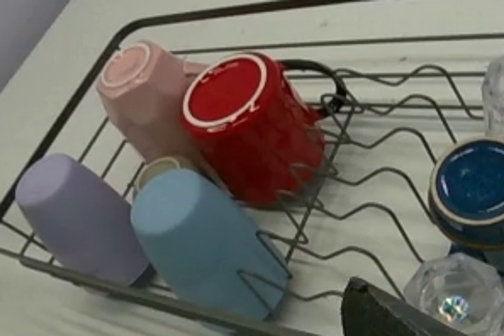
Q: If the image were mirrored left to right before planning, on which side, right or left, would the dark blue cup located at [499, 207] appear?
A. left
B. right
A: A.
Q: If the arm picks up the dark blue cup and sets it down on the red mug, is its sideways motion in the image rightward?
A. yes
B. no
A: B.
